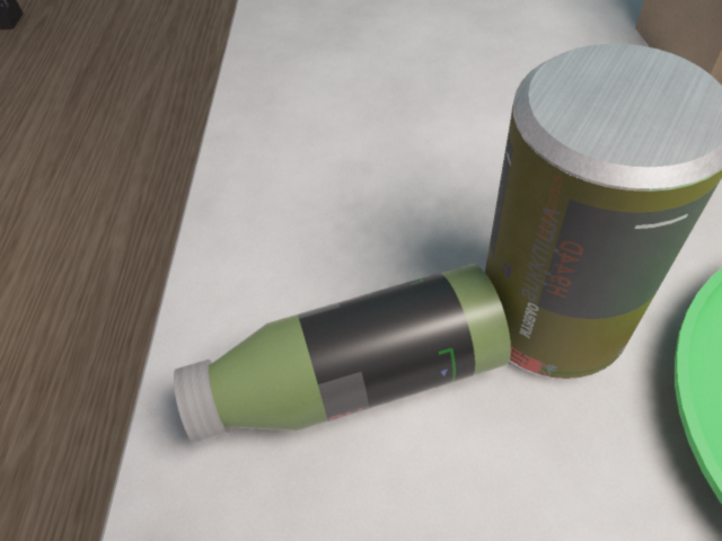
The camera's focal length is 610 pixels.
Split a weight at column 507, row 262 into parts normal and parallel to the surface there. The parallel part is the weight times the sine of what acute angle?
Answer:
roughly 90°
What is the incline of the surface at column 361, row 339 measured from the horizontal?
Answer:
roughly 17°
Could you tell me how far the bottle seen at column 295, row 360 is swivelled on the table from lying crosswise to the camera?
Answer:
roughly 17°
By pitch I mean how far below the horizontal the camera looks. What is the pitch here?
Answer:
roughly 53°
